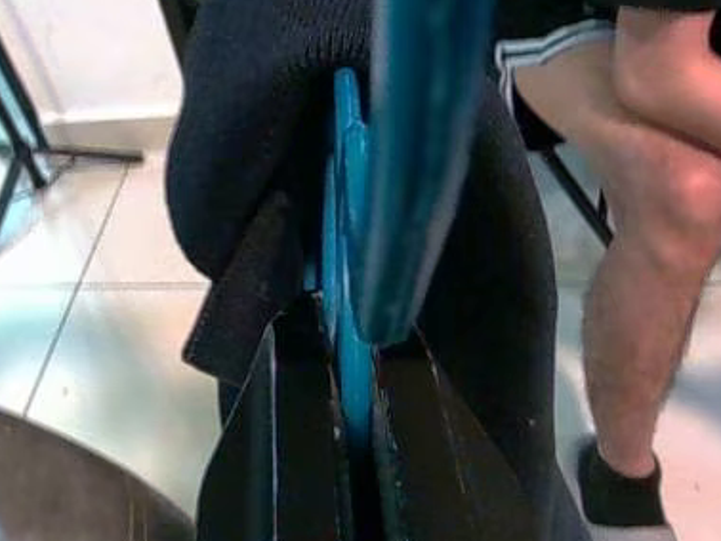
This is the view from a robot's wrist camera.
Operator: What's the camera's distance to the point at <716, 460> in centimetres? Answer in a sentence.
Robot: Its depth is about 97.7cm.
Operator: How far is the point at <704, 520> from me, looking through this camera in centimetres? Answer in a sentence.
Robot: I'd estimate 93.5cm.
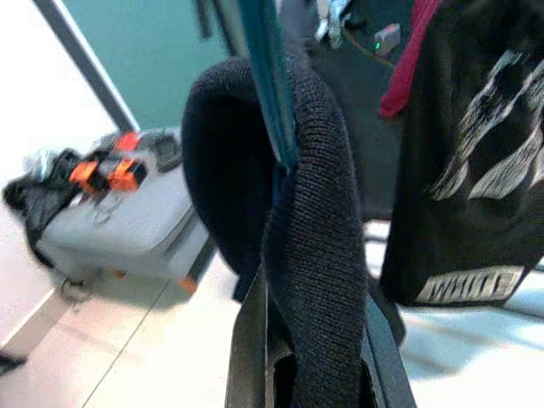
Operator: What's the camera's distance to the point at <123, 268> in centimetres? Answer in a sentence.
Robot: Its depth is about 100.9cm.
Operator: How far is the point at <512, 172> from me, looking through this camera in centimetres? Answer in a sentence.
Robot: I'd estimate 38.8cm.
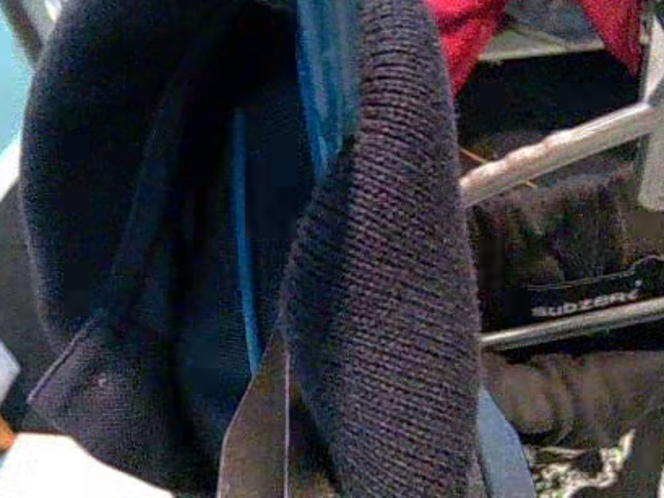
Operator: What's the camera's distance to the point at <294, 333> in centimetres? Answer in a sentence.
Robot: Its depth is about 6.3cm.
Operator: How far is the point at <127, 10> from me, looking through this camera in centimetres? Answer in a sentence.
Robot: I'd estimate 8.7cm.
